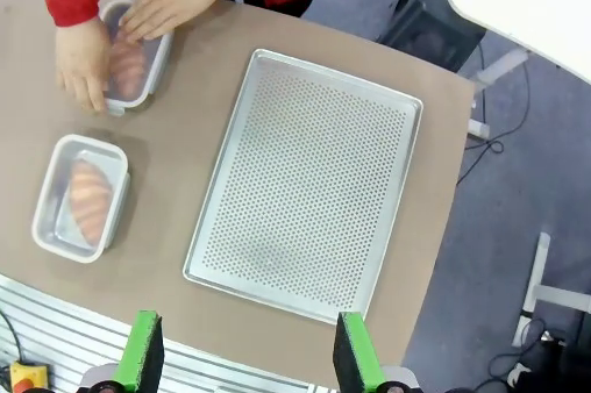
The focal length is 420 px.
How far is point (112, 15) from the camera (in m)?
0.674
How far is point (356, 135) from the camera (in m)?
0.686
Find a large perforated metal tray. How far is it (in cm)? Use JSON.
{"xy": [307, 185], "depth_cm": 68.4}
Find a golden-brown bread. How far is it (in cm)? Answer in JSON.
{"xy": [87, 197], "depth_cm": 64.4}
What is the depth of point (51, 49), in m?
0.706
